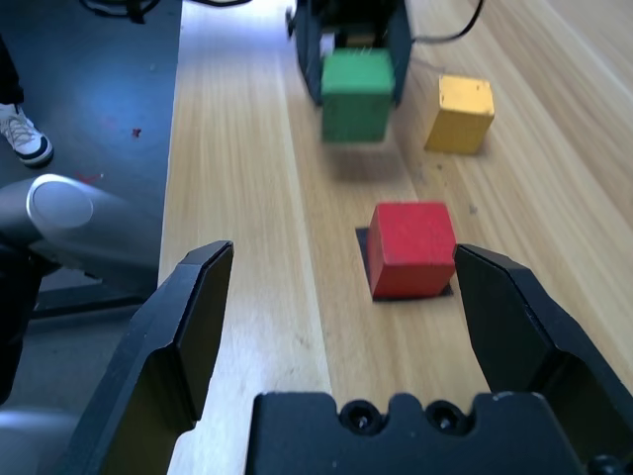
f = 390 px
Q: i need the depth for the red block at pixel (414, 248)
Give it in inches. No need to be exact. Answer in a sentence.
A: It's roughly 8 inches from the lens.
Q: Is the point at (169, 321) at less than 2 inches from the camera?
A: No.
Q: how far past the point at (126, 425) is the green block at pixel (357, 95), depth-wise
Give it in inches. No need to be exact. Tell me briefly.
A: About 6 inches further away.
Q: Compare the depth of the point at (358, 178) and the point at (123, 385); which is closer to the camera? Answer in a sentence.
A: The closer one is the point at (123, 385).
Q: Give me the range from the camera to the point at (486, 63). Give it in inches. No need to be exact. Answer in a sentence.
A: I'd estimate 14 inches.
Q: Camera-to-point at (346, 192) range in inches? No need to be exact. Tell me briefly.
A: Around 10 inches.
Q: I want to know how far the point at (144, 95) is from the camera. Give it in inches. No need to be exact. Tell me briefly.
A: Depth: 55 inches.
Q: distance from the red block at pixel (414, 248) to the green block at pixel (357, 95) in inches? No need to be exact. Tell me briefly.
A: 4 inches
